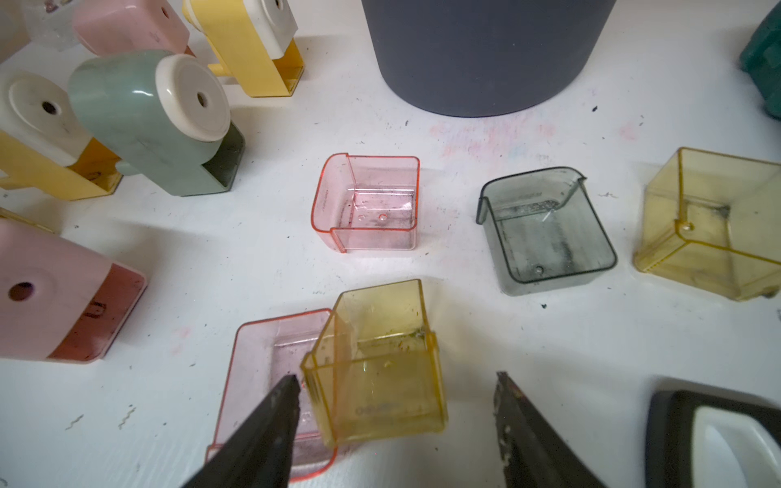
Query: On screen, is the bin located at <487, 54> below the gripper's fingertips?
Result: no
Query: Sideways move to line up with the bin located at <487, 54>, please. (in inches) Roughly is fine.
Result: right: 2 inches
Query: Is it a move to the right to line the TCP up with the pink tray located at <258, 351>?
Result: no
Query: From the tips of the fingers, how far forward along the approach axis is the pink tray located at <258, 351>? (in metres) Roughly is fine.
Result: roughly 0.05 metres
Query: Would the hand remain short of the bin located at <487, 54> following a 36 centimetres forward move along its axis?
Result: no
